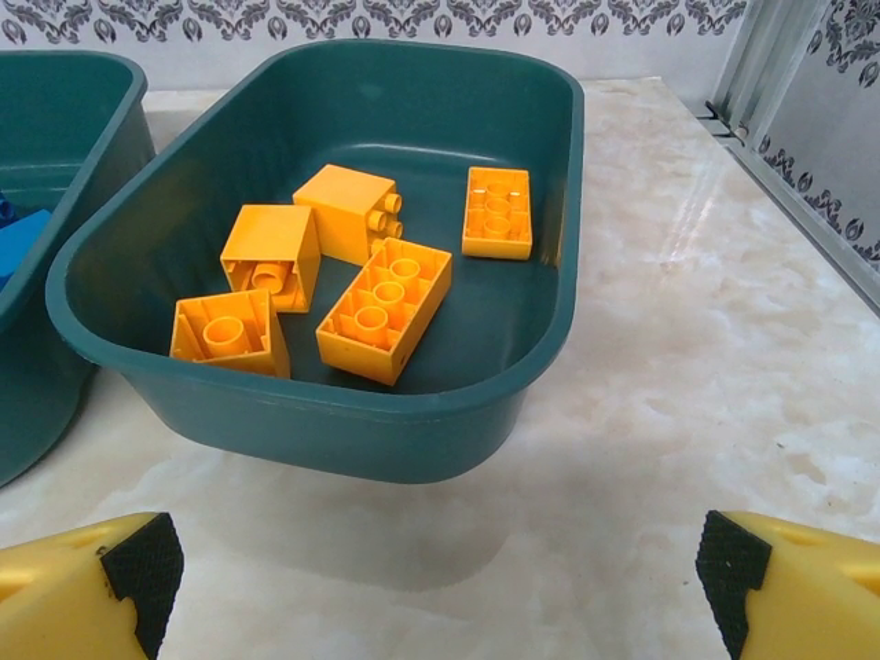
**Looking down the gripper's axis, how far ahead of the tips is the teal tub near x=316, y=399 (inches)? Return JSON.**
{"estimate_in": 1.9}

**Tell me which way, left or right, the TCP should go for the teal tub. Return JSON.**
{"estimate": "left"}

